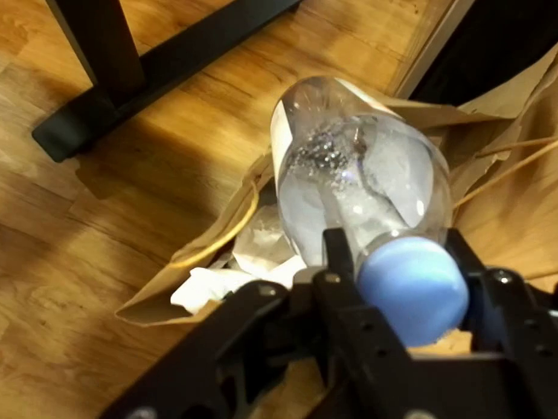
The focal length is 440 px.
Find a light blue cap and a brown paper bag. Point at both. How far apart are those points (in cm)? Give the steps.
Light blue cap: pixel (412, 283), depth ~ 13.4 cm
Brown paper bag: pixel (503, 112), depth ~ 39.4 cm
Gap across the image ~ 17.9 cm
Depth gap = 39.4 - 13.4 = 26.0 cm
Straight-line distance = sqrt(gap across the image**2 + depth gap**2) = sqrt(17.9**2 + 26.0**2) = 31.6 cm
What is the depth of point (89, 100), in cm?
80.5
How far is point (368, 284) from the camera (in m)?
0.142
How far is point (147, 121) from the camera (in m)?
0.915
